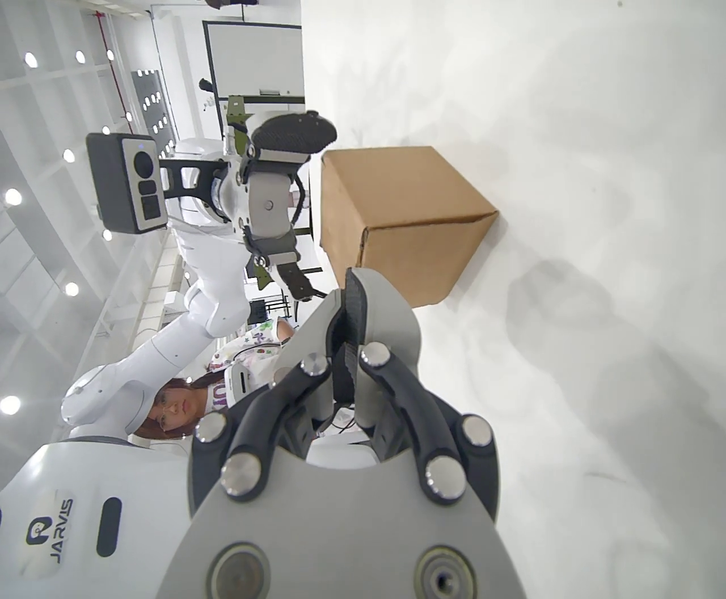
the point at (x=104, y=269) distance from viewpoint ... 495 centimeters
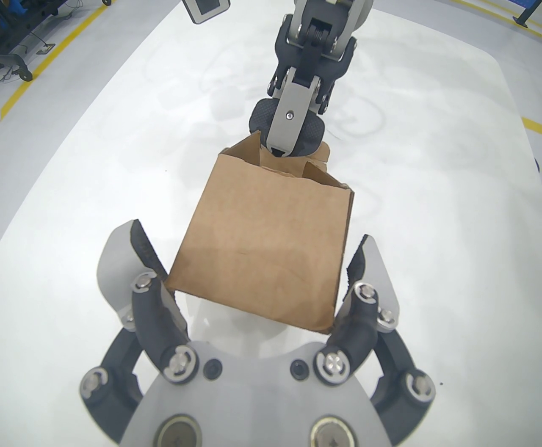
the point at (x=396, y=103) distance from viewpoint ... 26 centimeters
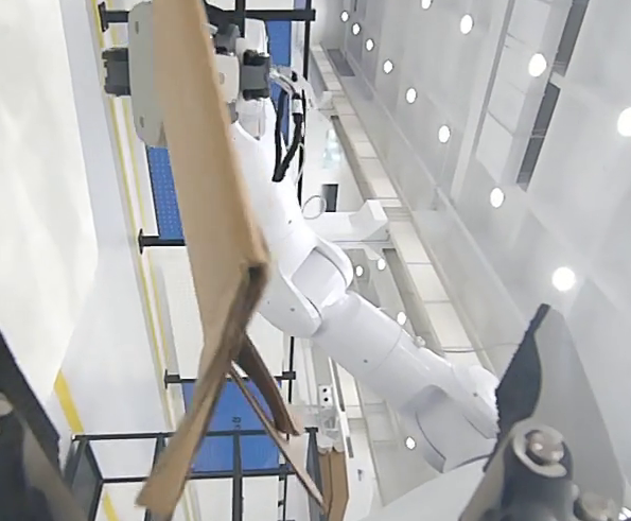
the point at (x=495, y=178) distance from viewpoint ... 564 centimeters
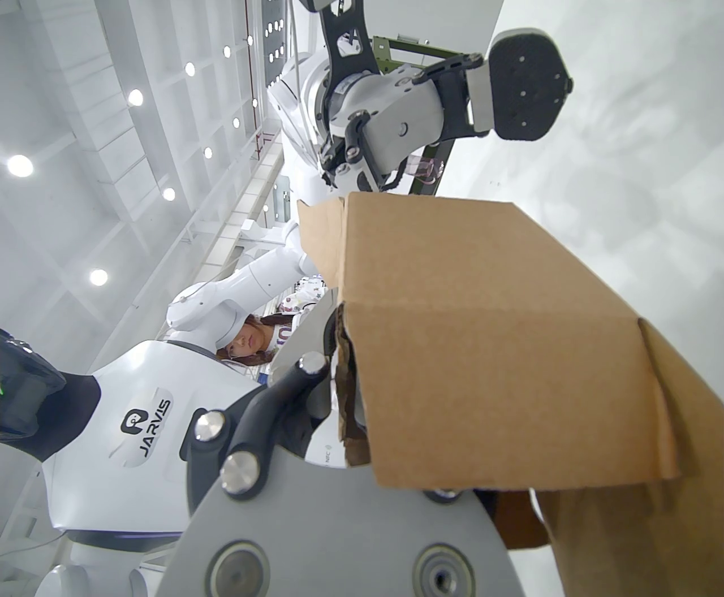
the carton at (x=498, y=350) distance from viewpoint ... 6 centimeters
